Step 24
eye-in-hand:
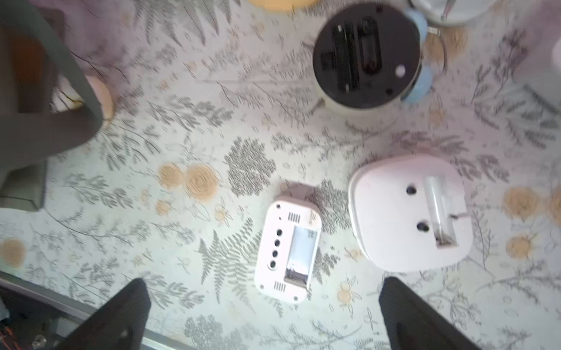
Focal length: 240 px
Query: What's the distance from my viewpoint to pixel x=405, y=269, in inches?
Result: 8.8 in
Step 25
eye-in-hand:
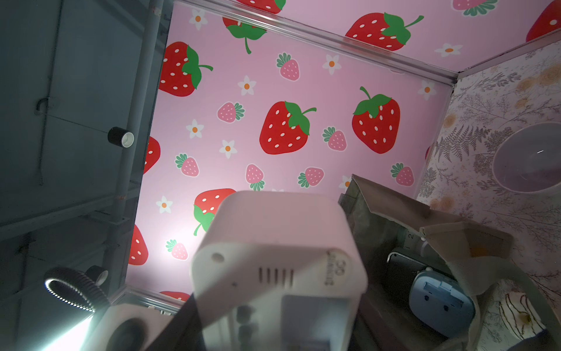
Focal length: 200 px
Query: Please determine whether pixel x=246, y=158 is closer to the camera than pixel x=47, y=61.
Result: Yes
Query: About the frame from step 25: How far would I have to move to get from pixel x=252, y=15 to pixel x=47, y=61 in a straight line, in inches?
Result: 97.3 in
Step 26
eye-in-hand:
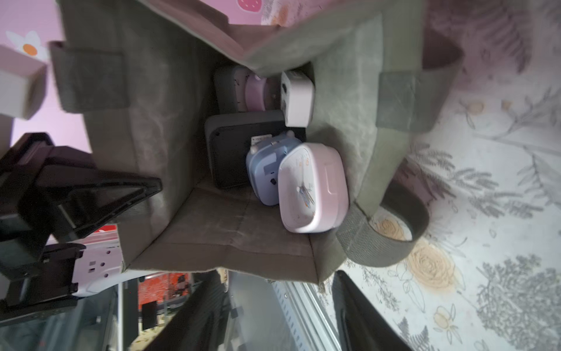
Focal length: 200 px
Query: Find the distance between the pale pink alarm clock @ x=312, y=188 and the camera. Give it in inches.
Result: 7.5 in
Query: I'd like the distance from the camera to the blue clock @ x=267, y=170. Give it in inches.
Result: 10.3 in
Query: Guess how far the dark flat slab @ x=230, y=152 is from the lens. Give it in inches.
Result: 10.8 in
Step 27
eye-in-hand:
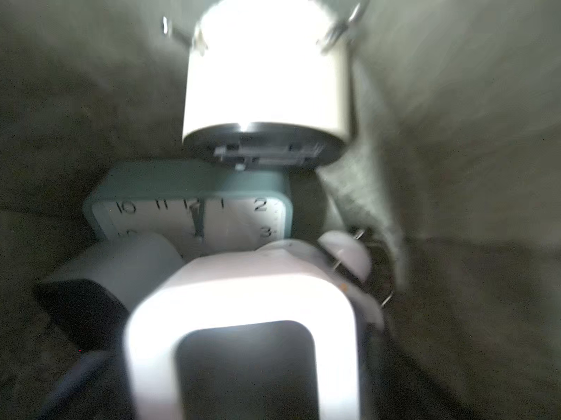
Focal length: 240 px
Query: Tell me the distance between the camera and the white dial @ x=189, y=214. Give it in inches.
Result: 6.4 in
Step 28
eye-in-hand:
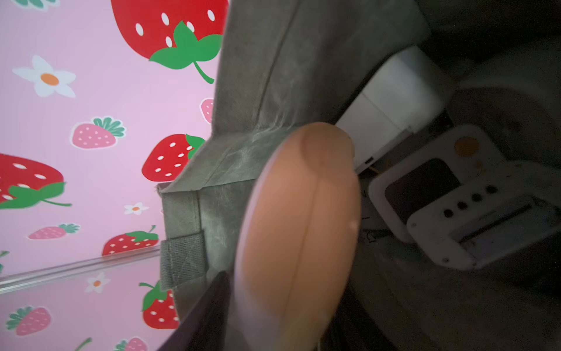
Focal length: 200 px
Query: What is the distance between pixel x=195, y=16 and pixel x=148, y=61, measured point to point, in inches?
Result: 4.3 in
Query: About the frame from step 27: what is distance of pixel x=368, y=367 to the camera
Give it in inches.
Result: 3.6 in
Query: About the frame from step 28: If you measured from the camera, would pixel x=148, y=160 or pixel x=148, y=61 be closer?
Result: Pixel x=148, y=61
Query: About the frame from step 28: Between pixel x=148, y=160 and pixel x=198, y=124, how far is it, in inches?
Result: 6.1 in
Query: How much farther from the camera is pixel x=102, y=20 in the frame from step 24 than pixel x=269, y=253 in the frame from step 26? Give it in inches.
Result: 3.1 in
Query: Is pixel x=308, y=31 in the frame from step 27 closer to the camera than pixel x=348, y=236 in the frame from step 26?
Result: Yes
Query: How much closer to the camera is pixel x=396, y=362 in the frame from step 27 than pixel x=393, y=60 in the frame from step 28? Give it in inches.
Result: 1.4 in
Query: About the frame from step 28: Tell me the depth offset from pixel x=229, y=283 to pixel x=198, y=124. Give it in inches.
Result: 15.2 in
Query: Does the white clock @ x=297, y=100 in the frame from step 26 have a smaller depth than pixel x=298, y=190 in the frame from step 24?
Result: Yes
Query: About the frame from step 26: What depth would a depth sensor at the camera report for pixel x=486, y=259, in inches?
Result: 5.7 in
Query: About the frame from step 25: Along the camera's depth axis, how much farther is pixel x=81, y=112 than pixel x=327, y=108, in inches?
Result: 56.1 in
